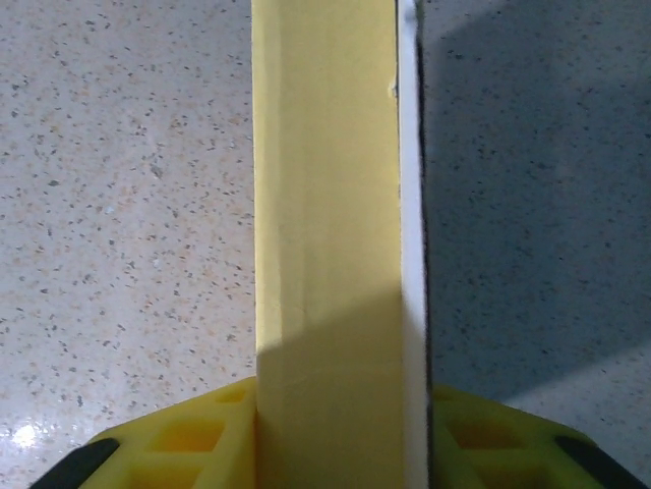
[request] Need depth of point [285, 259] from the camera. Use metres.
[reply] Around 0.073m.
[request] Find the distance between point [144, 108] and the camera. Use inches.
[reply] Around 9.3in.
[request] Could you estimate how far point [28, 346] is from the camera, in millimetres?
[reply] Around 220mm.
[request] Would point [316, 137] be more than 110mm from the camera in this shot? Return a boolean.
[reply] False
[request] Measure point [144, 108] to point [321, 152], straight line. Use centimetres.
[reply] Around 20.6cm.
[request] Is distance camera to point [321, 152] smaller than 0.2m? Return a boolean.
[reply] True
